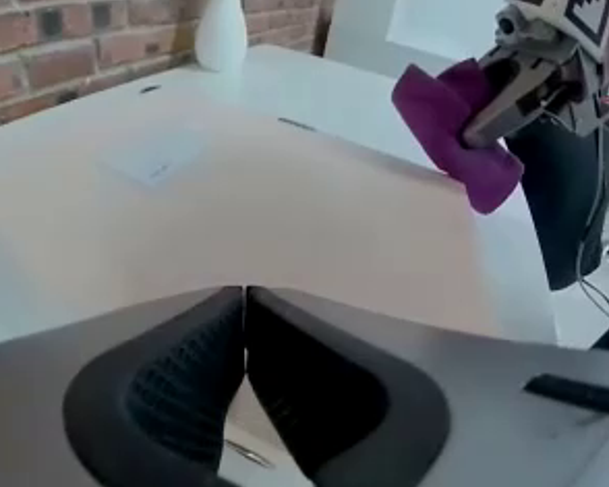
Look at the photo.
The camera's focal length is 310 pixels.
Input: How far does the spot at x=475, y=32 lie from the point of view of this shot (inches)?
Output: about 73.5 in
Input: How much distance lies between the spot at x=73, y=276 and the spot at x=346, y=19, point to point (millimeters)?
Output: about 1308 mm
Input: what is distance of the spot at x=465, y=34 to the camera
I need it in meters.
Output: about 1.896 m
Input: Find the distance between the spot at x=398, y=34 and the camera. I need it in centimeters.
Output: about 108.8 cm
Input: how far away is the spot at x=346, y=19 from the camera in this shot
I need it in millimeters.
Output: about 1054 mm
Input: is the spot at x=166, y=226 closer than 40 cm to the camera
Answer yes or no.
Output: yes
